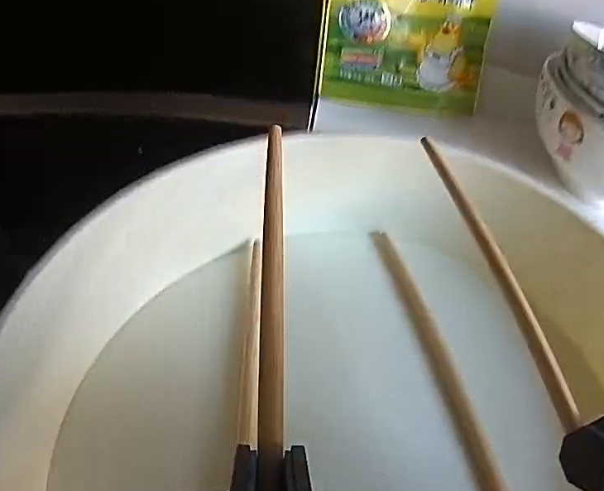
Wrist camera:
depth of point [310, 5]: 298 millimeters
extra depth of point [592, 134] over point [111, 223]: 98 millimeters
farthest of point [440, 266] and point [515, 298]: point [440, 266]
